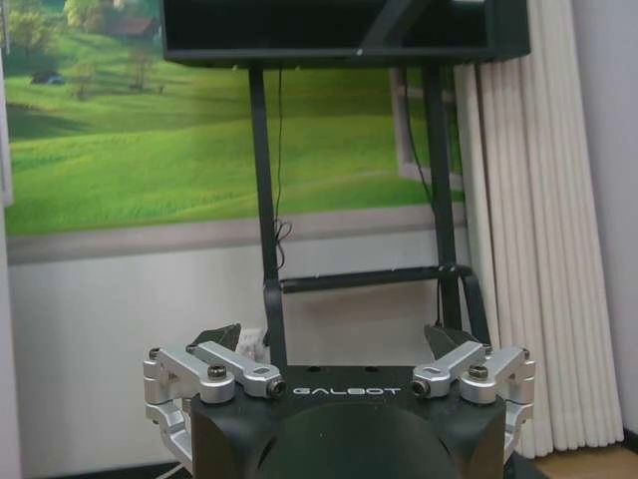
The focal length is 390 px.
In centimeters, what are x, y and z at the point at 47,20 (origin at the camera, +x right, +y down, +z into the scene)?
(-80.2, -66.6, 116.7)

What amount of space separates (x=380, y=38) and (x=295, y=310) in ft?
2.645

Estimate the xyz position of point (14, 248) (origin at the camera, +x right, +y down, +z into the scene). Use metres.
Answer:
(-0.884, 0.020, 1.143)

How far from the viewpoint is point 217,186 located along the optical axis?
1.206m

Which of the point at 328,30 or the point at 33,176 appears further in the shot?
the point at 33,176

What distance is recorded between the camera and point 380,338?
49.19 inches

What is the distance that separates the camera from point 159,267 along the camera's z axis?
1188 millimetres

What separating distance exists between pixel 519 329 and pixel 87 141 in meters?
1.400

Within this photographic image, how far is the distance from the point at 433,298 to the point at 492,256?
0.231 meters

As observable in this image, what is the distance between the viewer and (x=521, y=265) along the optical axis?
113.9cm

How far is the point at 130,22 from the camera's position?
118.8cm

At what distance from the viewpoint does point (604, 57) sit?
44.09 inches

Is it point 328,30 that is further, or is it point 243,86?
point 243,86

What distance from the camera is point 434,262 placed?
1273 mm

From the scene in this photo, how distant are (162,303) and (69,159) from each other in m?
0.517

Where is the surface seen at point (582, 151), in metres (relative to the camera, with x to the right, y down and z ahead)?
(0.802, -0.273, 1.159)

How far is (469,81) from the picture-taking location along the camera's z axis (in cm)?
114.6

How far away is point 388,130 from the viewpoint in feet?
4.130

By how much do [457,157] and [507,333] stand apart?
0.569 metres

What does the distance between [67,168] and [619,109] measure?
1.608 metres
